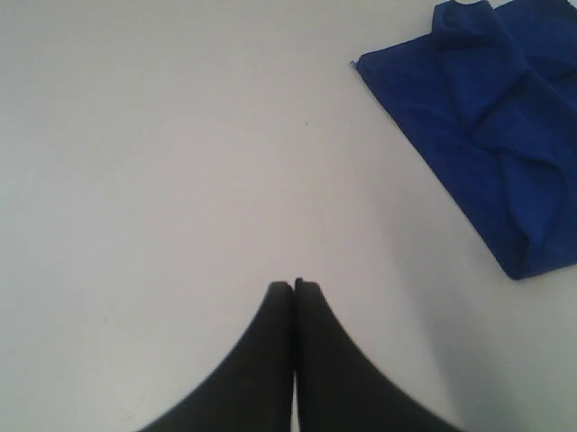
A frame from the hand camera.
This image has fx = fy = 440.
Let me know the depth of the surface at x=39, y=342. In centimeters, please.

about 37.2 centimeters

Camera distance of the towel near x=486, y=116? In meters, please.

about 0.470 meters

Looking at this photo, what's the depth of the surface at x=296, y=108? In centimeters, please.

about 50.0 centimeters

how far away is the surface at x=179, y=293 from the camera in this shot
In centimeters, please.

about 39.0 centimeters

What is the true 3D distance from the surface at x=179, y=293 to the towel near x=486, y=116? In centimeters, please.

about 35.7 centimeters

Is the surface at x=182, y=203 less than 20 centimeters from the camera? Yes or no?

no

